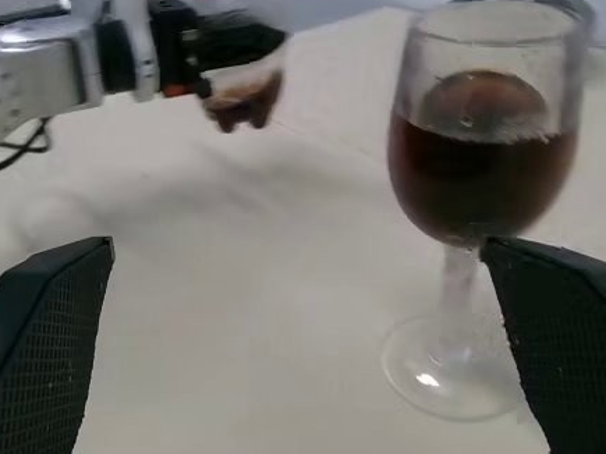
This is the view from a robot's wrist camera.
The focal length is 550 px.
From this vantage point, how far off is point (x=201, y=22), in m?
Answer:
Close to 0.352 metres.
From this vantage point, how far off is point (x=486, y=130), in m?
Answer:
Close to 0.183 metres.
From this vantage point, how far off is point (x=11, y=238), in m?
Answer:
Close to 0.393 metres.
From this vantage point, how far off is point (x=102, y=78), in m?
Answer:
Close to 0.335 metres.
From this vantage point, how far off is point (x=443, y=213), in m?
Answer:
Close to 0.207 metres.
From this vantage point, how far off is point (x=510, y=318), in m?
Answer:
Close to 0.099 metres.
